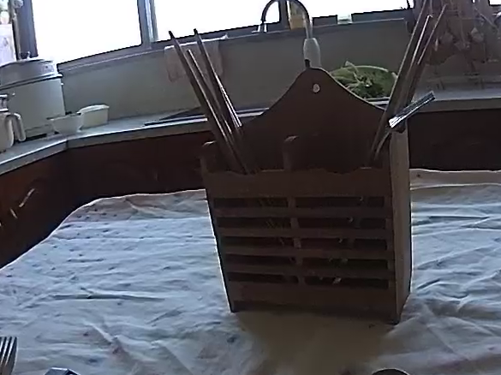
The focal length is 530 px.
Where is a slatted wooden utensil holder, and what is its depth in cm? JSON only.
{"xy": [314, 233], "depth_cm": 38.2}
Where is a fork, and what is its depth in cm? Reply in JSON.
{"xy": [4, 353], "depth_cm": 36.5}
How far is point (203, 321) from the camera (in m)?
0.411
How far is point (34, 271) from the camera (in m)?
0.557
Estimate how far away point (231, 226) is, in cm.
40.6
